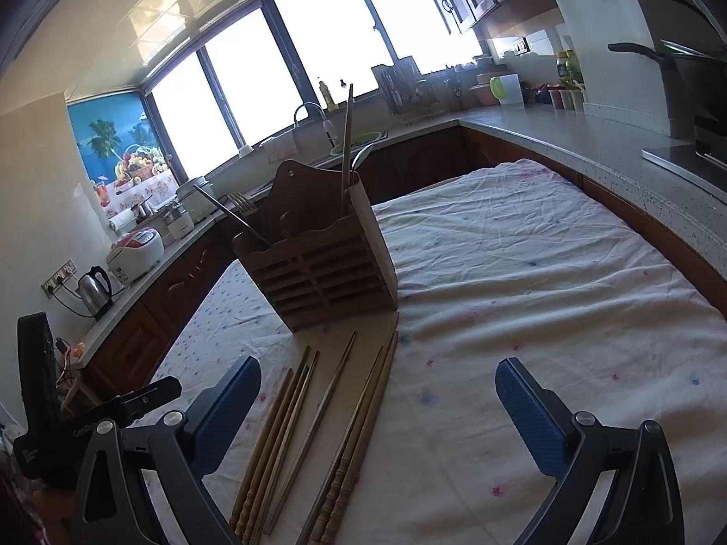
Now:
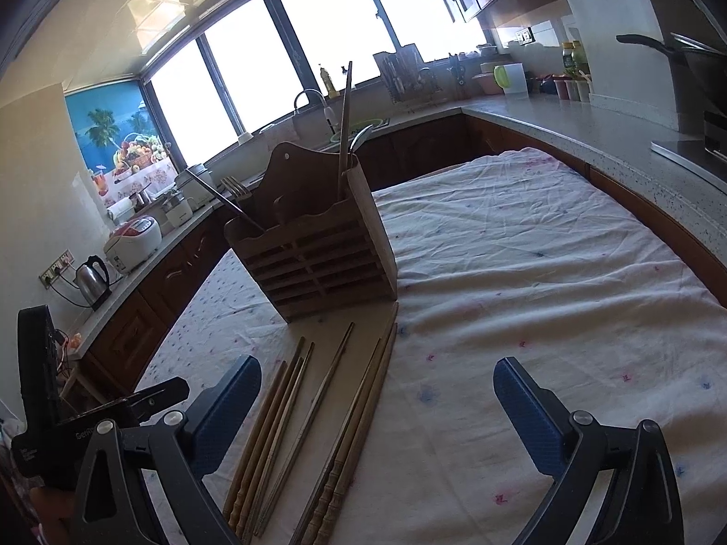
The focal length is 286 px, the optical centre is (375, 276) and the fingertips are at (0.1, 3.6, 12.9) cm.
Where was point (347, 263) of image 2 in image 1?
[349, 275]
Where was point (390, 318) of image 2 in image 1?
[391, 326]
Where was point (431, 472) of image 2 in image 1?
[432, 468]
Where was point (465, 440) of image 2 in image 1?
[463, 438]
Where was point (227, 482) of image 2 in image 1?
[237, 483]
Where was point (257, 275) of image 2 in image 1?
[263, 287]
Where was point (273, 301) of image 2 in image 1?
[279, 312]
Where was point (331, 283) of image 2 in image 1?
[335, 294]
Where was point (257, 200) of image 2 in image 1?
[264, 215]
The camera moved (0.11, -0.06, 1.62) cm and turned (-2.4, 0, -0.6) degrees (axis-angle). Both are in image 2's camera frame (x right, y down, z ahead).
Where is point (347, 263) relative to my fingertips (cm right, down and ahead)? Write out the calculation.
Same point in image 1: (349, 275)
Lens distortion: small
Without the rotation = (349, 275) rotated by (2.4, 0, 0.6) degrees = (349, 263)
Shift in x = 349 - 347 = 2 px, too small to triangulate
Estimated depth ≈ 27.4 cm
Right of the camera = (x - centre x) · depth / focal length = (347 - 375) · 27.4 / 286 = -2.7 cm
Down from the camera = (y - centre y) · depth / focal length = (263 - 276) · 27.4 / 286 = -1.2 cm
Offset = (right, down, depth) - fingertips = (-2.7, -1.2, 27.4) - (0.1, 3.6, 12.9) = (-2.8, -4.8, 14.5) cm
Between the fingers? no
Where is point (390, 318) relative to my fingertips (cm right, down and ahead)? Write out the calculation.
Same point in image 1: (391, 326)
Lens distortion: small
Without the rotation = (391, 326) rotated by (2.4, 0, 0.6) degrees = (390, 314)
Shift in y = 314 - 318 = -4 px, too small to triangulate
Estimated depth ≈ 27.2 cm
Right of the camera = (x - centre x) · depth / focal length = (390 - 375) · 27.2 / 286 = 1.4 cm
Down from the camera = (y - centre y) · depth / focal length = (318 - 276) · 27.2 / 286 = 4.0 cm
Offset = (right, down, depth) - fingertips = (1.4, 4.0, 27.2) - (0.1, 3.6, 12.9) = (1.3, 0.4, 14.3) cm
Between the fingers? no
